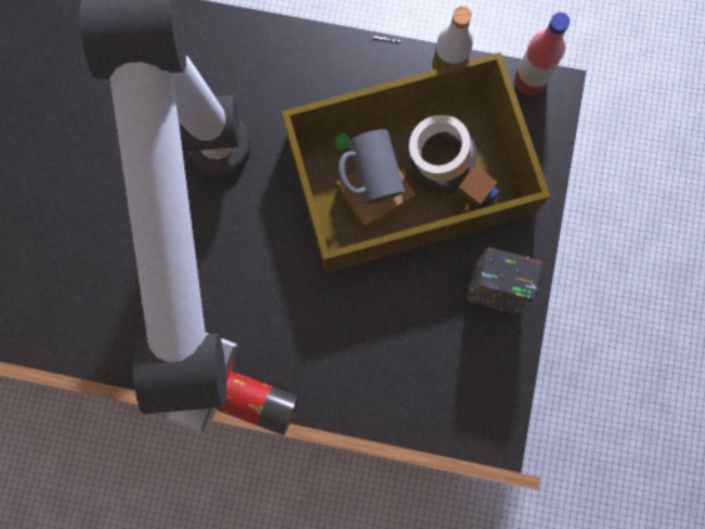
- Less than 8.4 feet from the camera: is that where the bottle near (453, 40) is? Format: JSON
- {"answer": true}
- I'd like the distance from the camera to the box near (504, 281). In feet, please. No need to be exact. Format: JSON
- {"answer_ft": 5}
- Is the distance from the camera to the cube near (476, 186) greater than the distance to point (569, 246)? Format: JSON
- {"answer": false}
- From point (160, 74), how far is the bottle near (453, 40)? In feet, please. No need to be exact. Format: JSON
- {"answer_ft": 2}
- Checking: how far is the box near (504, 281) from point (29, 476)? In feet, please. No need to be exact. Format: JSON
- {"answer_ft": 5}
- How far from the camera would you say point (236, 120) is? In feet, please. No need to be exact. Format: JSON
- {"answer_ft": 5}
- What's the z-distance of point (405, 83) from the camera? In feet, please. No need to be exact. Format: JSON
- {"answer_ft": 5}
